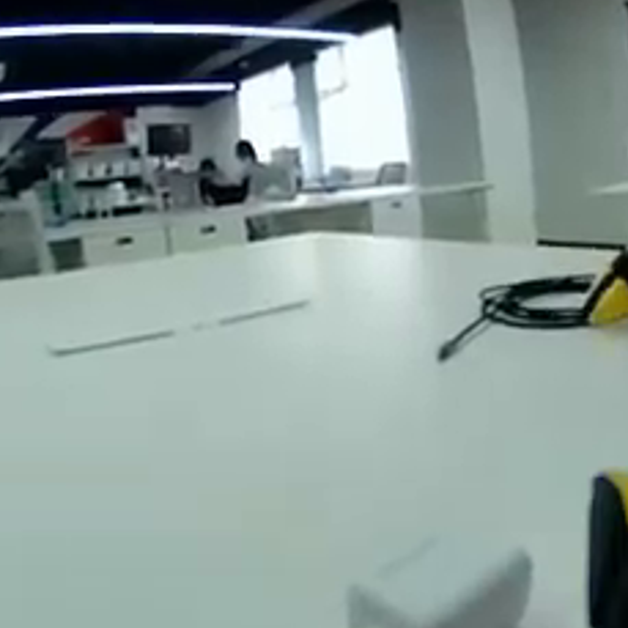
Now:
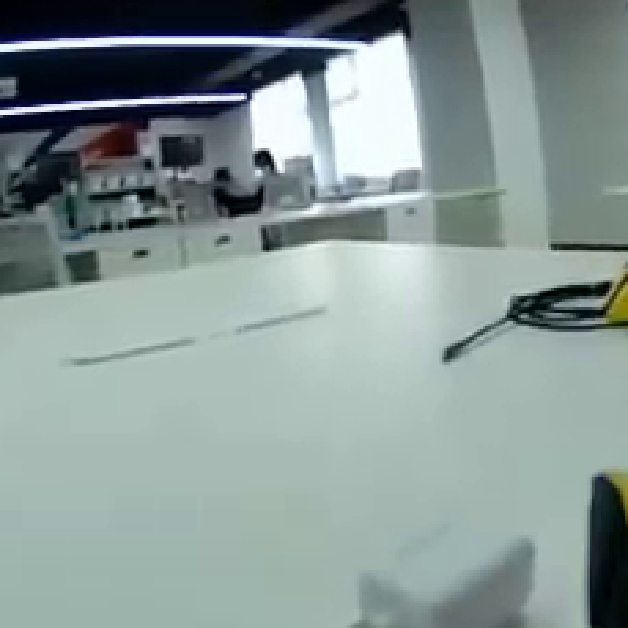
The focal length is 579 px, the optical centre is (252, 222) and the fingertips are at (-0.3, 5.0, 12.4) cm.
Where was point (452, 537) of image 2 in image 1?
[442, 550]
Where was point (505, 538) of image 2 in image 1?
[500, 552]
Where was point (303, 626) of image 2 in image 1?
out of view
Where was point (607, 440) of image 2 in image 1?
[599, 442]
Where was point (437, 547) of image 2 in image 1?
[426, 560]
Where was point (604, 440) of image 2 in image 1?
[596, 442]
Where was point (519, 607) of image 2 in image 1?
[514, 622]
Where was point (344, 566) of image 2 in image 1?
[333, 575]
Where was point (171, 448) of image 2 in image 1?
[152, 445]
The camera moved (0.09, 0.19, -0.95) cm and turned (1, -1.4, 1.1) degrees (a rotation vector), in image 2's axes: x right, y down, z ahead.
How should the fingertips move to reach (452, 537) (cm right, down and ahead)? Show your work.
In image 1: (442, 550)
Lens distortion: too large to triangulate
Depth ~ 14.7 cm
Right of the camera ~ 6.0 cm
Down from the camera ~ 9.4 cm
Offset = (right, down, depth) - fingertips = (6.0, 9.4, 14.7) - (-0.3, 5.0, 12.4) = (6.3, 4.4, 2.3) cm
Between the fingers? no
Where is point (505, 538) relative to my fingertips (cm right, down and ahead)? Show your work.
In image 1: (500, 552)
Lens distortion: too large to triangulate
Depth ~ 13.9 cm
Right of the camera ~ 7.4 cm
Down from the camera ~ 9.3 cm
Offset = (right, down, depth) - fingertips = (7.4, 9.3, 13.9) - (-0.3, 5.0, 12.4) = (7.7, 4.3, 1.5) cm
Between the fingers? no
